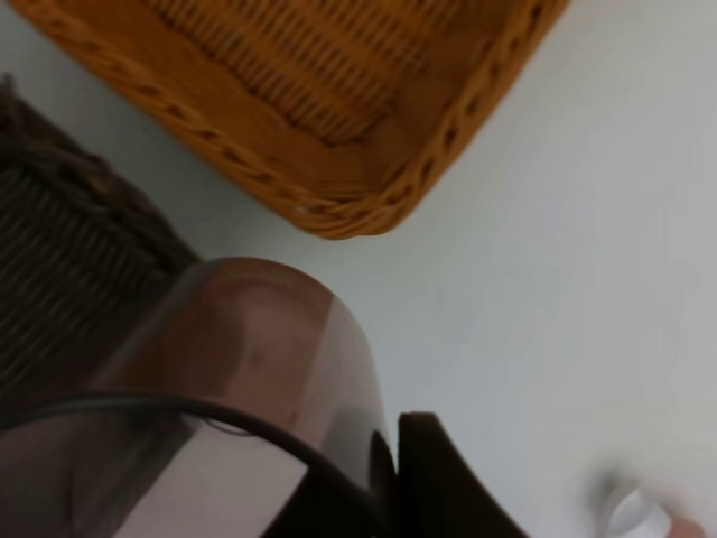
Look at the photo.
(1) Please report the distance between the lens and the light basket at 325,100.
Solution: 29 centimeters
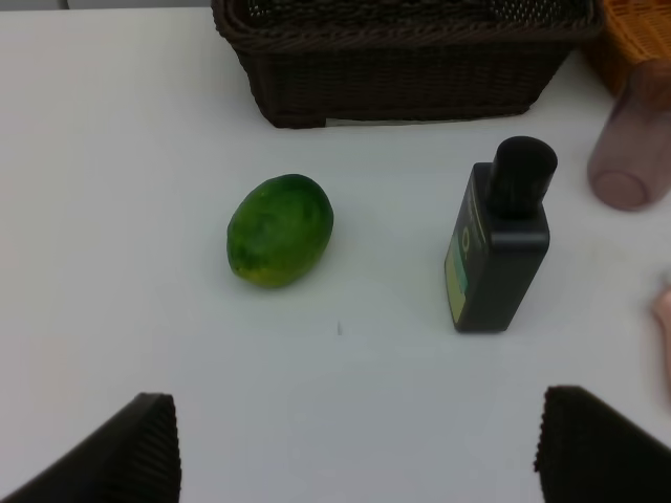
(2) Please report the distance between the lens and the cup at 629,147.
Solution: 46 centimeters
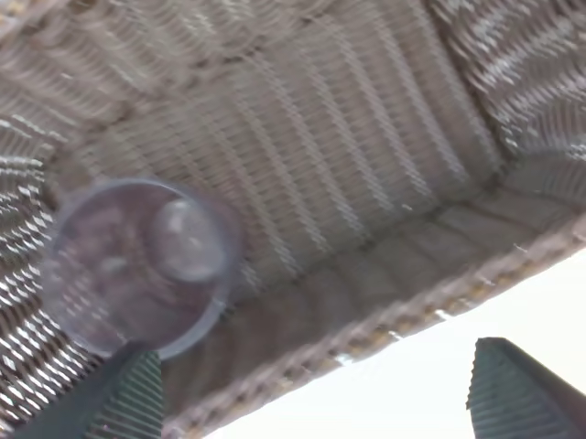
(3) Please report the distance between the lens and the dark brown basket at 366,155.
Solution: 30 centimeters
